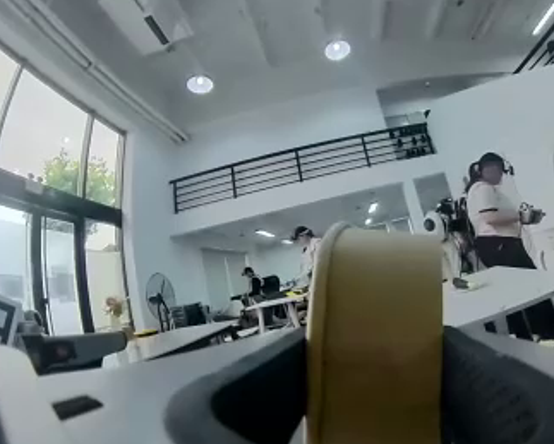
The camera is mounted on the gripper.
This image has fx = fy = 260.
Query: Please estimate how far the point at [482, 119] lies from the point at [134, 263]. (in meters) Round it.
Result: 6.1 m.
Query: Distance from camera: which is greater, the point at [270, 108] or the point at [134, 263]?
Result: The point at [270, 108].
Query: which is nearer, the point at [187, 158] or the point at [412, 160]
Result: The point at [412, 160].
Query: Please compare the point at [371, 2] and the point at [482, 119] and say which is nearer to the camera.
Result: The point at [482, 119].
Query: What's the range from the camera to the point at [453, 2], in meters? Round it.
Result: 3.8 m.
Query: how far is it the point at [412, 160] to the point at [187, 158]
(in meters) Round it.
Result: 5.0 m.
